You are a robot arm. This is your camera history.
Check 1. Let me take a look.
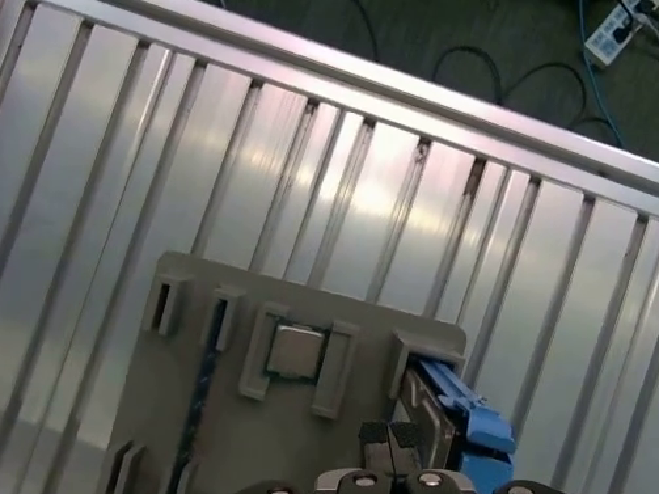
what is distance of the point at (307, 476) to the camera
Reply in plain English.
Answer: From where the picture was taken, the point at (307, 476) is about 33.5 centimeters away.
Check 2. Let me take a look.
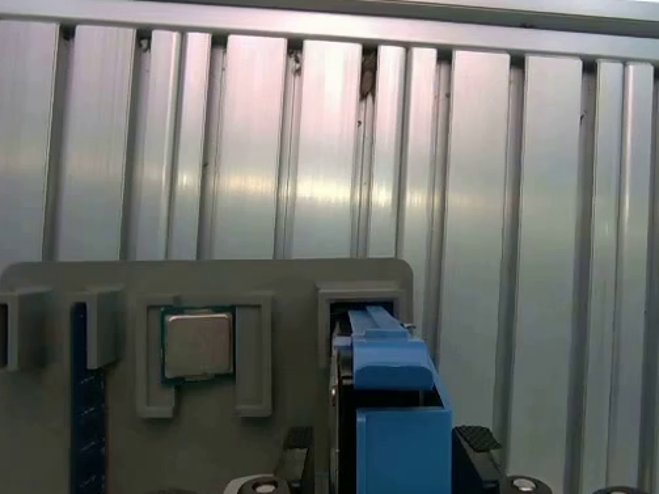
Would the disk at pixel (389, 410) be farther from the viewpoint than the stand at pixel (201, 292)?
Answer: No
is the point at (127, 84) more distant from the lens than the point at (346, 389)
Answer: Yes
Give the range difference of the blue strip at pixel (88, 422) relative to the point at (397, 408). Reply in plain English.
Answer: Taking the point at (397, 408) as the reference, the blue strip at pixel (88, 422) is farther away by 13.1 centimeters.
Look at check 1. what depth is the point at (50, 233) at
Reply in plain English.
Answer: The camera is separated from the point at (50, 233) by 34.9 centimeters.
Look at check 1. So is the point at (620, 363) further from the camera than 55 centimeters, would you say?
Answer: No
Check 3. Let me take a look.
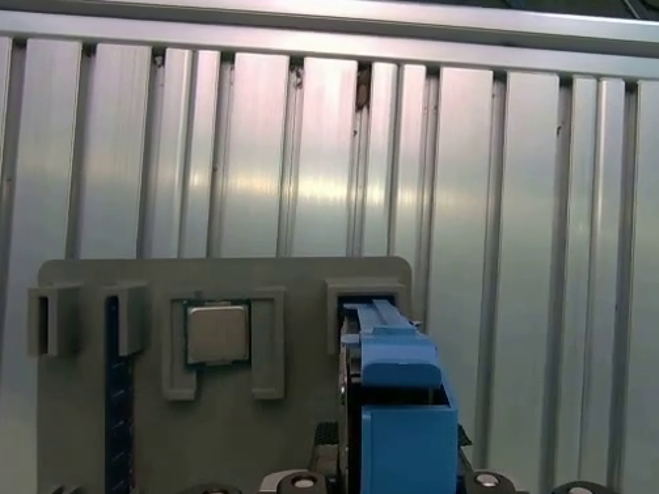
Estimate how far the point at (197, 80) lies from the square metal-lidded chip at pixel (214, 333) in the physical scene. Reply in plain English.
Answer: A straight line from the square metal-lidded chip at pixel (214, 333) to the point at (197, 80) would be 14.5 centimeters long.
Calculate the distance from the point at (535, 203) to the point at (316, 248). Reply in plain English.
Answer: The point at (316, 248) lies at a distance from the point at (535, 203) of about 13.0 centimeters.
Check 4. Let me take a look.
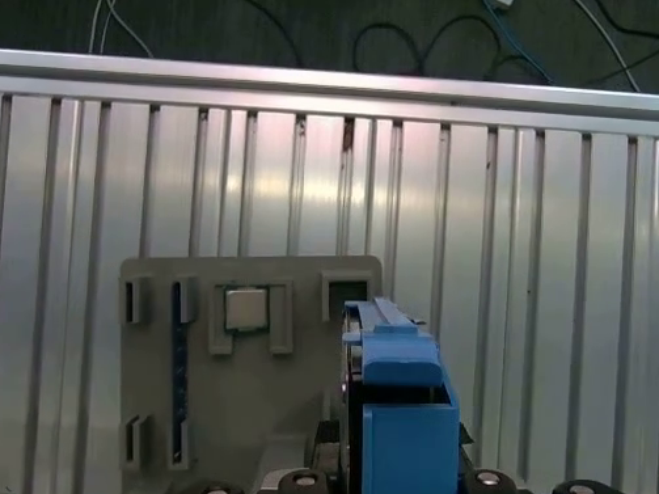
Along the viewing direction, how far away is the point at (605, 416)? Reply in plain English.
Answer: The camera is separated from the point at (605, 416) by 41.9 centimeters.
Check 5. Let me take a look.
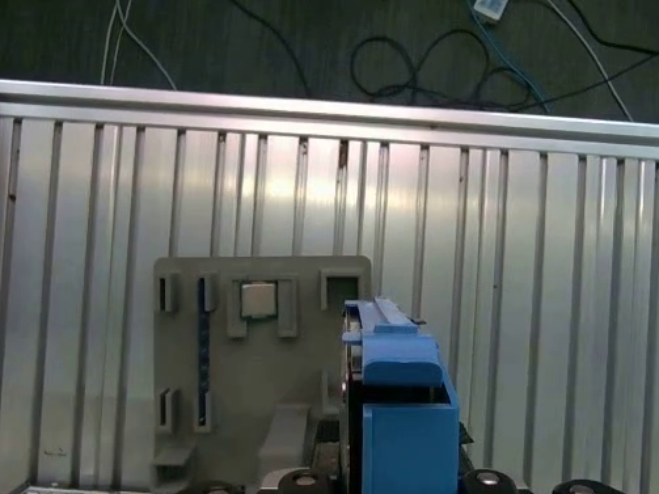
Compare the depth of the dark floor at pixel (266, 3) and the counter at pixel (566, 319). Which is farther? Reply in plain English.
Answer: Of the pair the dark floor at pixel (266, 3) and the counter at pixel (566, 319), the one farther out is the dark floor.
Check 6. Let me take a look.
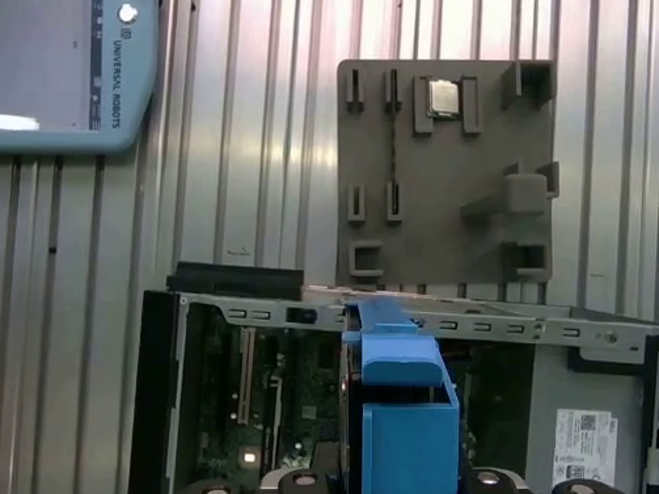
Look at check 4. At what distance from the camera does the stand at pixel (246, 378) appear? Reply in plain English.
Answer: The stand at pixel (246, 378) appears at a camera distance of 41.5 centimeters.
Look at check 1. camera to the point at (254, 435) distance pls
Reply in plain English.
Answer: The distance between the lens and the point at (254, 435) is 33.6 centimeters.
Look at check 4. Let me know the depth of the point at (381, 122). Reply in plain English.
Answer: Relative to the camera, the point at (381, 122) sits at a depth of 42.7 centimeters.
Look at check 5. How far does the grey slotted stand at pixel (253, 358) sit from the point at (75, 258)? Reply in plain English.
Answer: A straight line from the point at (75, 258) to the grey slotted stand at pixel (253, 358) would be 19.8 centimeters long.
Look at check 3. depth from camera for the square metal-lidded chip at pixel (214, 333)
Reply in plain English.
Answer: The estimated depth of the square metal-lidded chip at pixel (214, 333) from the camera is 28.1 centimeters.
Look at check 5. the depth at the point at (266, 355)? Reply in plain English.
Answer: The point at (266, 355) appears at a camera distance of 49.9 centimeters.
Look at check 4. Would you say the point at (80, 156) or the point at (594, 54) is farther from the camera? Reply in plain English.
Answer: Of the point at (80, 156) and the point at (594, 54), the more distant from the viewpoint is the point at (594, 54).
